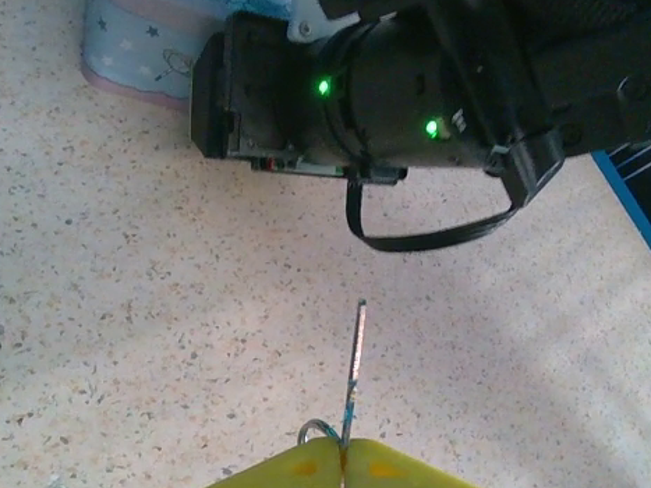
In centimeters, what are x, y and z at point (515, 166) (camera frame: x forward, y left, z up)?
(17.1, -6.0, 2.4)

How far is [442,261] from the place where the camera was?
16.18 inches

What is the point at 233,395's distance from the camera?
0.27m

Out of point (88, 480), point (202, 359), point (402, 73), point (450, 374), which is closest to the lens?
point (402, 73)

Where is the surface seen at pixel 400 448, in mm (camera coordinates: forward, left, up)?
(310, -44, -119)

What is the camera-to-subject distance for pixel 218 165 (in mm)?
337

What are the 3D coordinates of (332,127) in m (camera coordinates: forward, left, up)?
(0.212, -0.003, 0.045)

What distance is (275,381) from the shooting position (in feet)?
0.94

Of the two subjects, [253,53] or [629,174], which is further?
[629,174]

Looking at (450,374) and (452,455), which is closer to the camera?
(452,455)

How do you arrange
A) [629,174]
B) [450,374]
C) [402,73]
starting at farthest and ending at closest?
1. [629,174]
2. [450,374]
3. [402,73]

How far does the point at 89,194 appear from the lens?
0.28 meters

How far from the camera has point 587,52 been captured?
13.1 cm

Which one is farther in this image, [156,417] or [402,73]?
[156,417]

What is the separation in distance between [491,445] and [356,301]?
132 mm

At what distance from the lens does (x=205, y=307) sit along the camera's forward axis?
0.942 feet

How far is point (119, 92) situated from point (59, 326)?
5.75 inches

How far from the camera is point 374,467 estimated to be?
0.08 metres

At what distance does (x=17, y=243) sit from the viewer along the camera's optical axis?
251mm

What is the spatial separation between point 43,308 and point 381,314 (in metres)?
0.20

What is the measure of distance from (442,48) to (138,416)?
19.8cm

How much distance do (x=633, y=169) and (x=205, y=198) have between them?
59.8cm

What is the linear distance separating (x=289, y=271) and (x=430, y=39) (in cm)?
18.7
